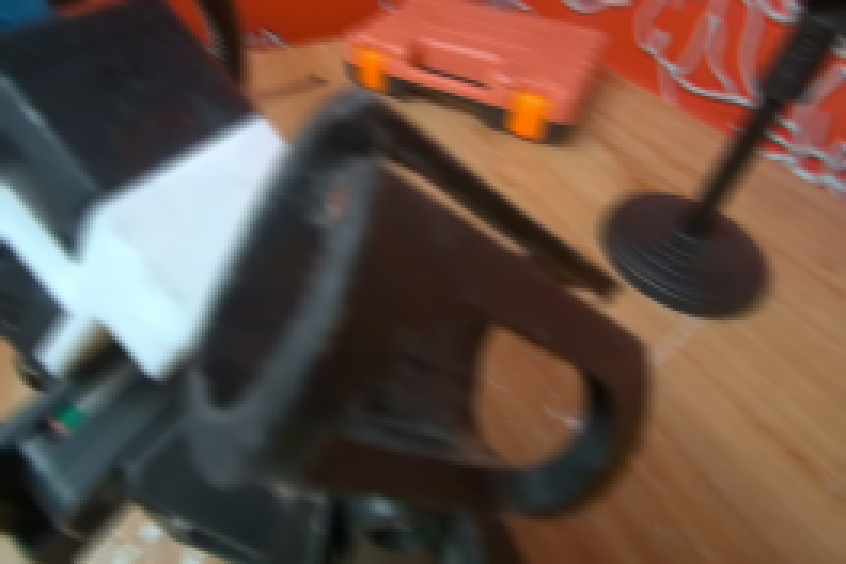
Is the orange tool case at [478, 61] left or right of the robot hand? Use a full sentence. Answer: Relative to the gripper, the orange tool case at [478, 61] is on the right.
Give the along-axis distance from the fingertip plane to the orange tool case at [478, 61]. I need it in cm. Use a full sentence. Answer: The forward offset of the orange tool case at [478, 61] from the gripper's fingertips along the gripper's axis is 43 cm.
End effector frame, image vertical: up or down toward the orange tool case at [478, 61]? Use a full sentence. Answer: In the gripper's camera frame, the direction toward the orange tool case at [478, 61] is up.
